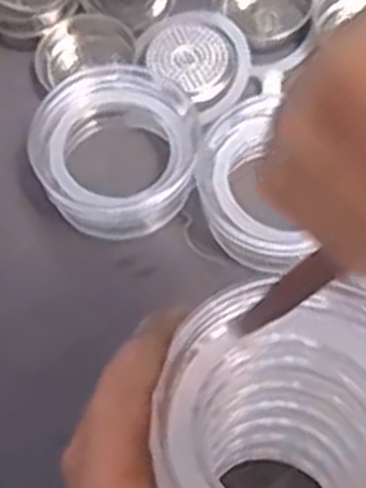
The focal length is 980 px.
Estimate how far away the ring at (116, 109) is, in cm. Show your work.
Edge pixels: (115, 64), (115, 240)
Real span ≈ 7.3 cm
Apparent span = 240 − 64 = 176 px
Distance from the camera = focal length × real span ÷ apparent span = 980 × 7.3 ÷ 176 = 40.6 cm
